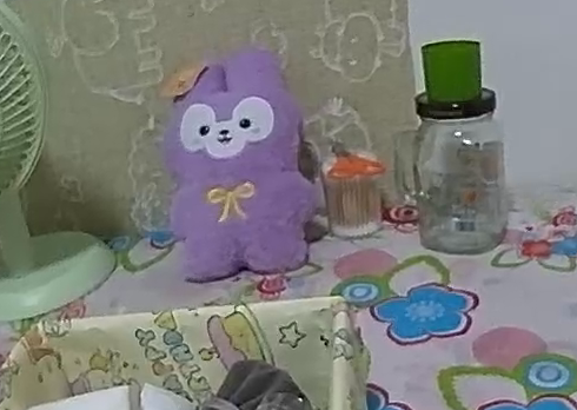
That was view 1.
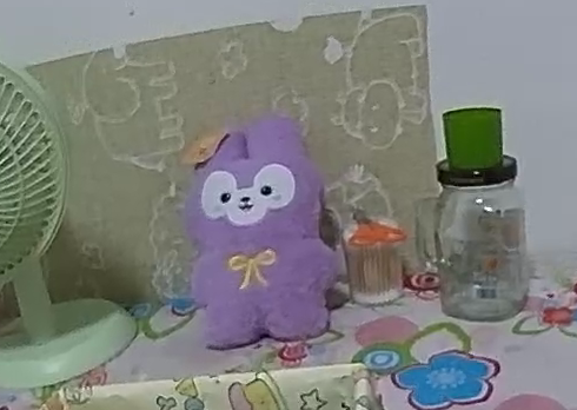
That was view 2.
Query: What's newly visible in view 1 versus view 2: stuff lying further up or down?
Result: down
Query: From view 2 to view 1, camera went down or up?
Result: down
